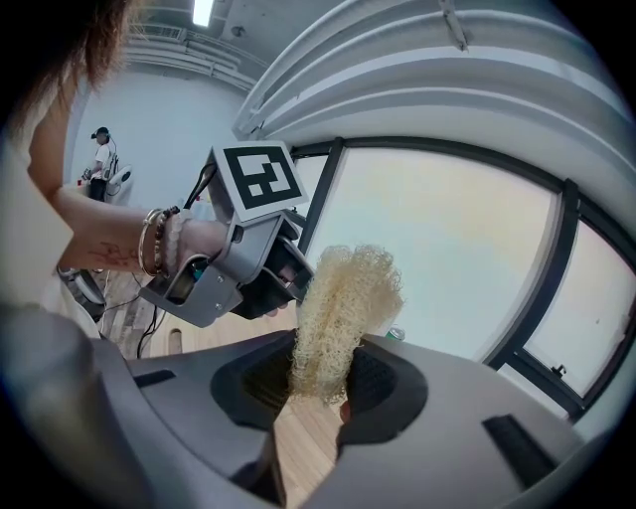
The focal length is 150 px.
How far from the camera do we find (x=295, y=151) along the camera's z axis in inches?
69.15

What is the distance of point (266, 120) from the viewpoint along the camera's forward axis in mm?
1599

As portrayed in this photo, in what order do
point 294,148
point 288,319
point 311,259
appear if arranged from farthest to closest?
1. point 294,148
2. point 311,259
3. point 288,319

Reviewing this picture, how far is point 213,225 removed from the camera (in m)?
0.097

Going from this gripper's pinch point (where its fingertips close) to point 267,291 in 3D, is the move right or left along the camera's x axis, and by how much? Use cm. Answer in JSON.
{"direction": "left", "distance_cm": 4.3}

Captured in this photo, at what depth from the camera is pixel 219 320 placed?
347mm

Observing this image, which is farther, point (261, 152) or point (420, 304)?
point (420, 304)

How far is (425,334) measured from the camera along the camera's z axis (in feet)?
2.310

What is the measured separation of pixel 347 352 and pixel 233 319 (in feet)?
1.339

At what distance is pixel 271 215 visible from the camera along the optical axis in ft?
0.333

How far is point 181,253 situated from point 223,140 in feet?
9.591

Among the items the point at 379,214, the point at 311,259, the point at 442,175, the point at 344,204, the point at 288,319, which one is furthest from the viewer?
the point at 311,259

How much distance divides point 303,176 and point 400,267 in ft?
4.768

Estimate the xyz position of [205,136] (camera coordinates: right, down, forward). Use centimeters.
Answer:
(-178.0, -187.7, 162.3)

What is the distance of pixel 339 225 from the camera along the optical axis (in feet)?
4.029

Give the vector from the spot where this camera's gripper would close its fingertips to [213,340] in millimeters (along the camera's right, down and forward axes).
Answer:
(-250, 151, 185)

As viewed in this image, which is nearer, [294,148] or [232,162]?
[232,162]

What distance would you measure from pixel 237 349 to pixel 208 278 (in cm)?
5.5

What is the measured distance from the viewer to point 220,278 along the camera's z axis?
9.8 cm

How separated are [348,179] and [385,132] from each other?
1.539 ft

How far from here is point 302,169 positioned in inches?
65.51

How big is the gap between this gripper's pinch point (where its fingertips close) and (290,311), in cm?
43.5

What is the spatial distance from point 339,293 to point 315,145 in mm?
1862

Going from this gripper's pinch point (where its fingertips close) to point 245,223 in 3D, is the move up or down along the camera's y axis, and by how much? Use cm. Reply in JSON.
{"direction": "up", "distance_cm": 7.5}

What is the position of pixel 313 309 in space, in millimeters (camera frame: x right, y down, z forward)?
(-3, 32, 88)

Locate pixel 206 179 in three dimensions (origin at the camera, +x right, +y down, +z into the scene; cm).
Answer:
(-9.9, -6.8, 10.5)

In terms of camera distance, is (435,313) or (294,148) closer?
(435,313)
